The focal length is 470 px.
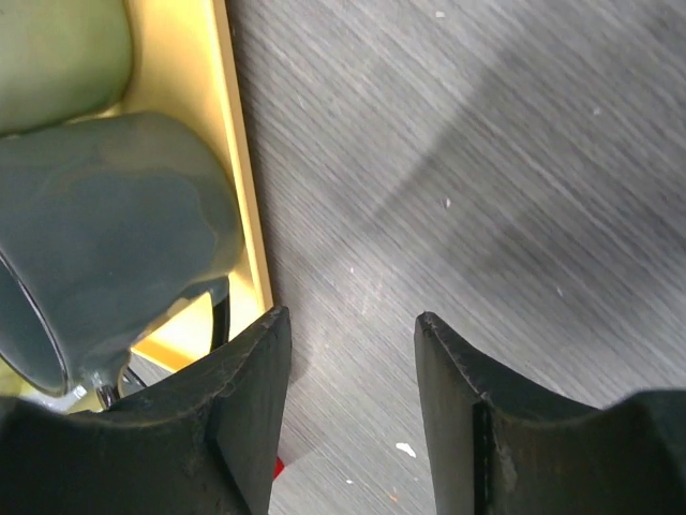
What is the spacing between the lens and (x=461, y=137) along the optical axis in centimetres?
13.6

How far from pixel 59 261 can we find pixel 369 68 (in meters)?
0.111

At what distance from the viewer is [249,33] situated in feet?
0.527

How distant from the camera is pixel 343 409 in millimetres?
233

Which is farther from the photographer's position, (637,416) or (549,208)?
(549,208)

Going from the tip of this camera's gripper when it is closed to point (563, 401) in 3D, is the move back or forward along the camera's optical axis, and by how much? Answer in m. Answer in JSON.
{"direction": "back", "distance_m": 0.074}

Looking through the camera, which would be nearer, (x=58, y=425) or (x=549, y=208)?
(x=58, y=425)

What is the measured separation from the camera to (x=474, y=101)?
129 millimetres

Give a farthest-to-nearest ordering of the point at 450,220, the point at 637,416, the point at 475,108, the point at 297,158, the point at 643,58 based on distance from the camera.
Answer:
the point at 297,158
the point at 450,220
the point at 475,108
the point at 643,58
the point at 637,416

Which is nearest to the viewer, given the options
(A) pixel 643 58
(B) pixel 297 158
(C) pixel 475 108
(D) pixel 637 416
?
(D) pixel 637 416

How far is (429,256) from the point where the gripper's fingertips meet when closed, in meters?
0.036

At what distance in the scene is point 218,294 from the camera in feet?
0.671

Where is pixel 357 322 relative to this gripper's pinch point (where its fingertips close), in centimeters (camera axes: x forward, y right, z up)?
(4.8, 0.3, -0.8)

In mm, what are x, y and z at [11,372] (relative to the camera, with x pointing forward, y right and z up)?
(204, -144, -50)

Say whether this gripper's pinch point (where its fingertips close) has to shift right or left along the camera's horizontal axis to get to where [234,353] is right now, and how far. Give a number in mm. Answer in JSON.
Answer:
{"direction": "left", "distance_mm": 27}

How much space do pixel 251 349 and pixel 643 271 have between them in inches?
4.21

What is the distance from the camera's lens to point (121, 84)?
0.196m

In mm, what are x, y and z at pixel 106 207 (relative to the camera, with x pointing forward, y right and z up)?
(158, -79, 17)

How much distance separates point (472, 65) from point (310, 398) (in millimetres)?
182

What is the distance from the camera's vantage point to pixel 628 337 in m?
0.135

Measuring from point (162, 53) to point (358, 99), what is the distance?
89 millimetres

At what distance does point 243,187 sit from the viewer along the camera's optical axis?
18.2 centimetres

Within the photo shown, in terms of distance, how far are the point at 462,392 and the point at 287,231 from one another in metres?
0.127

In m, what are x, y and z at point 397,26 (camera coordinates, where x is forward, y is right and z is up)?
(0.131, 0.015, 0.066)

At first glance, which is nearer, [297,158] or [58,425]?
[58,425]

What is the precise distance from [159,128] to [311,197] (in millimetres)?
68

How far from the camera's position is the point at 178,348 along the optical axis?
0.299m
